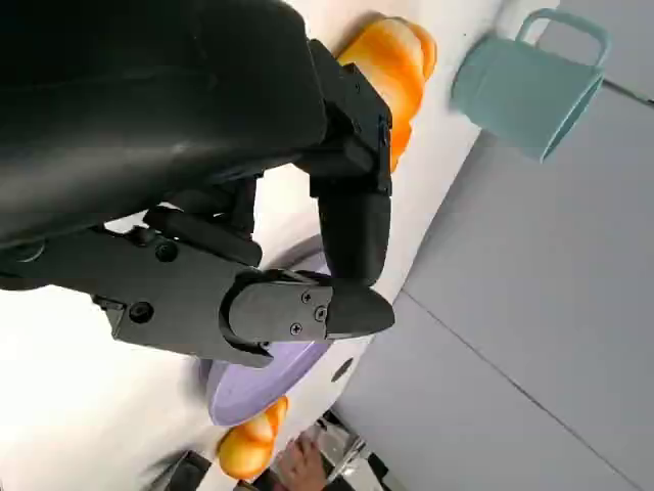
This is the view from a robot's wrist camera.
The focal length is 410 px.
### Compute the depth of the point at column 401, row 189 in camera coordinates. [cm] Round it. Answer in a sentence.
Measured from the camera, the point at column 401, row 189 is 40 cm away.

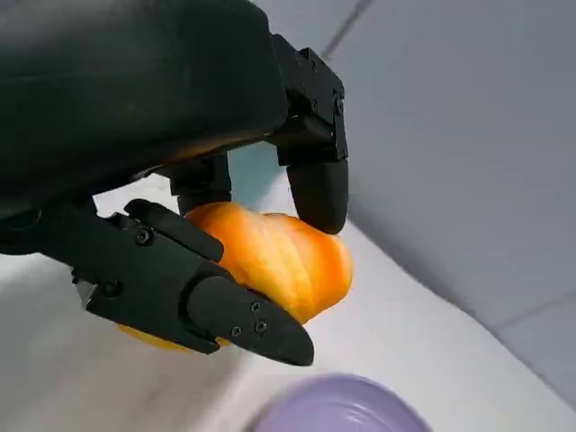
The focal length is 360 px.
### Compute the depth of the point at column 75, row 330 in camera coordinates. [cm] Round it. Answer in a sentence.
Measured from the camera, the point at column 75, row 330 is 19 cm away.

